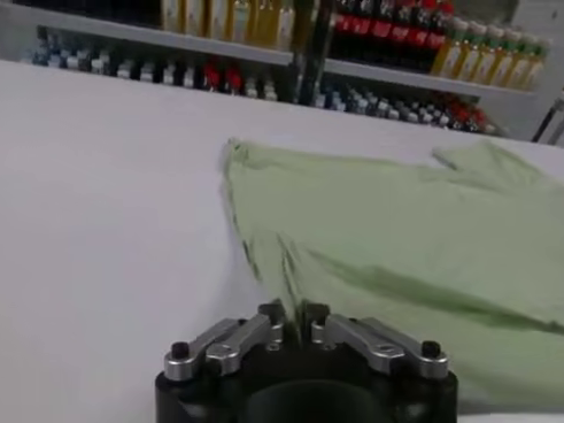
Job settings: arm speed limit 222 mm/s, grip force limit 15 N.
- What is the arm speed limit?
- 222 mm/s
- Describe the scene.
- A robot gripper is over a white surface, with its fingers at a pale green cloth that is partly wrinkled. Behind the surface, shelves hold rows of bottles with dark, amber and clear contents.
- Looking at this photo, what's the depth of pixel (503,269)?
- approx. 39.0 centimetres
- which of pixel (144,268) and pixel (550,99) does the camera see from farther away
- pixel (550,99)
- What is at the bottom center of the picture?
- It is a black and silver robot gripper.
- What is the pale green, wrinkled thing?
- It is a piece of cloth.
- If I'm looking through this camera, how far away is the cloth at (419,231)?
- approx. 41.5 centimetres
